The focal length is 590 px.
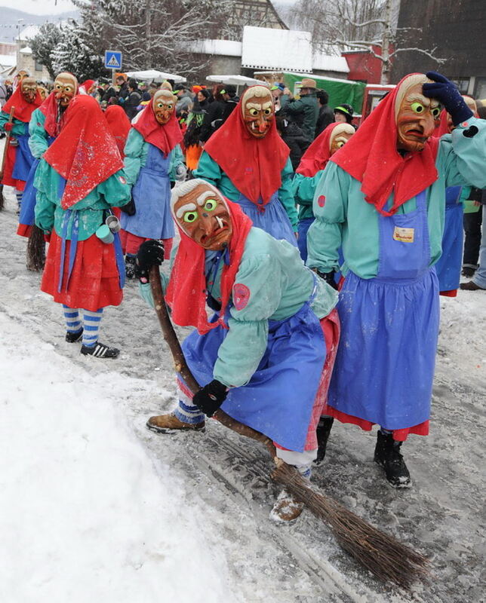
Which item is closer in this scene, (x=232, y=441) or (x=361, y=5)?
(x=232, y=441)

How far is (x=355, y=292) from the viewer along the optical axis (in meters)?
2.93

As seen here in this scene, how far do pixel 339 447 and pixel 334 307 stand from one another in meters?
1.04

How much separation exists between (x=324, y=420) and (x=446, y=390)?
1.51m

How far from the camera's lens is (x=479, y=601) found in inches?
95.0

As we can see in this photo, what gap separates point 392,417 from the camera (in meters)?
2.89

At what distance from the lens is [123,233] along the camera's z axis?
6.10 meters

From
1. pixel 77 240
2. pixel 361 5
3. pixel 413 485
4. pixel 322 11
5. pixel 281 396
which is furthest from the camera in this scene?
pixel 361 5

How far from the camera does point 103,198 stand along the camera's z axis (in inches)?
166

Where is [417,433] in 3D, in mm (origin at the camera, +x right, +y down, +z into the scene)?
(906, 683, 3037)

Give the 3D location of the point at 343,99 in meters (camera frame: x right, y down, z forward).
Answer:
(3.27, -6.55, 19.00)

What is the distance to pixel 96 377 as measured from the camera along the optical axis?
13.2ft

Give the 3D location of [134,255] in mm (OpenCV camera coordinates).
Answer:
(-1144, -482, 6188)

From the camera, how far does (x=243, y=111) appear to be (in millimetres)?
4270

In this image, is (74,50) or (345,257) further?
(74,50)

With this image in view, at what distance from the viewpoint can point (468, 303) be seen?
19.0 ft

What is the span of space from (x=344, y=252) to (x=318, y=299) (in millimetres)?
353

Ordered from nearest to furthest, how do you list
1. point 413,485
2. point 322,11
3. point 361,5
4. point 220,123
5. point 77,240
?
1. point 413,485
2. point 77,240
3. point 220,123
4. point 322,11
5. point 361,5

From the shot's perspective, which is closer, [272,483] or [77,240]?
[272,483]

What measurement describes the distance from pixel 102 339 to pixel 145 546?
256 cm

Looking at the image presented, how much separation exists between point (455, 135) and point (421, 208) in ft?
1.21

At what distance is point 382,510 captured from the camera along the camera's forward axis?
294 centimetres

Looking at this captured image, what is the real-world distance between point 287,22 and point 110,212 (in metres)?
47.8
